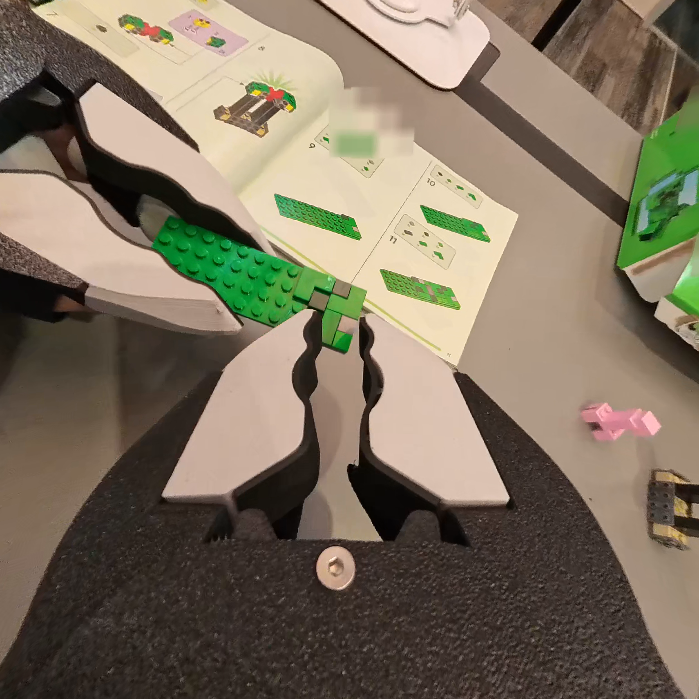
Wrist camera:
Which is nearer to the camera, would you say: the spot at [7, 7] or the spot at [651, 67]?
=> The spot at [7, 7]
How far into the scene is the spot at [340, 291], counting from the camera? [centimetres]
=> 15.4 centimeters
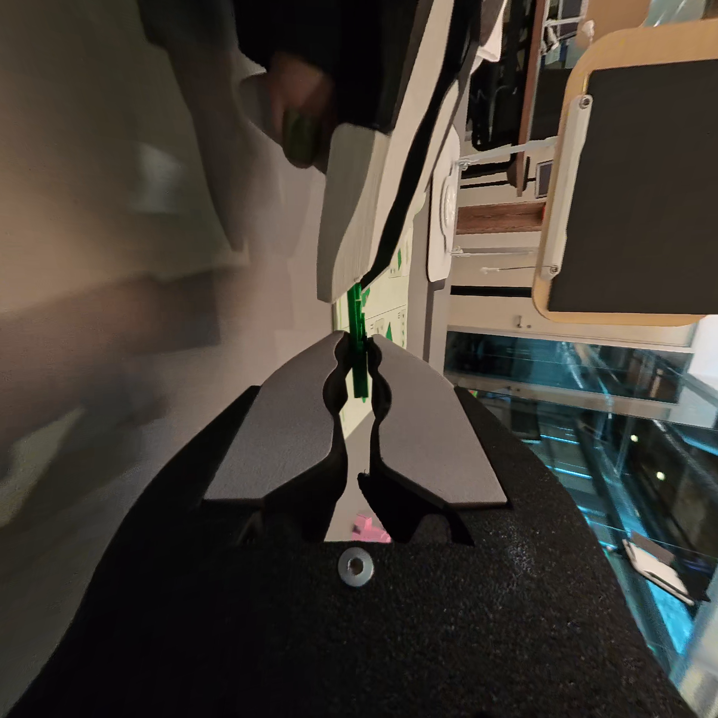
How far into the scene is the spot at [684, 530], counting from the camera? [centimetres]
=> 332.8 centimeters
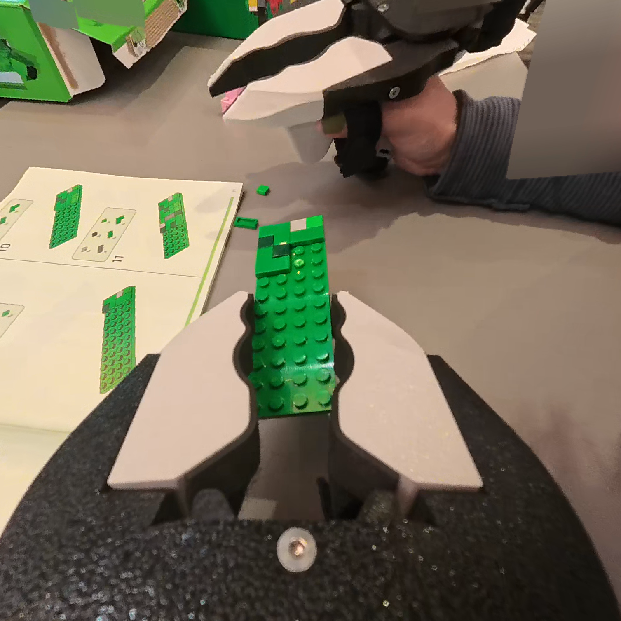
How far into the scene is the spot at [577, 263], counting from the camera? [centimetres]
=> 23.6 centimeters
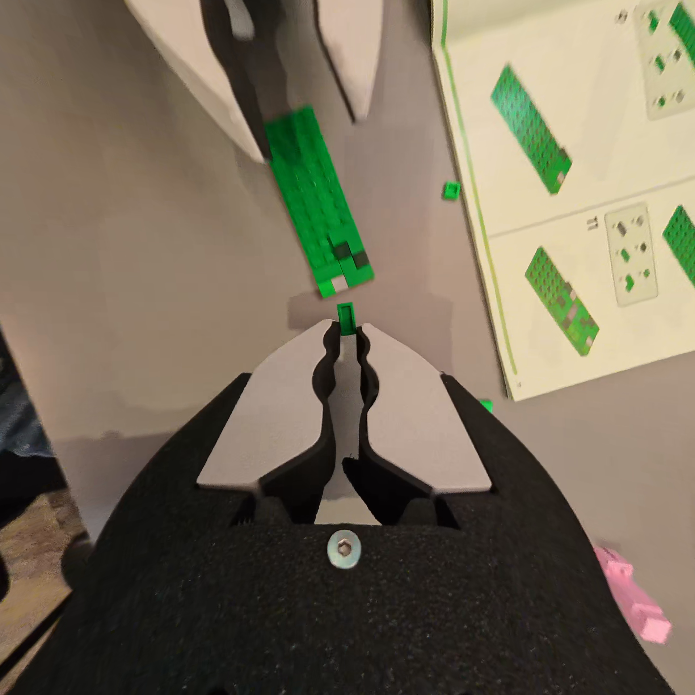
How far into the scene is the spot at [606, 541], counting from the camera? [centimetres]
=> 19.4 centimeters
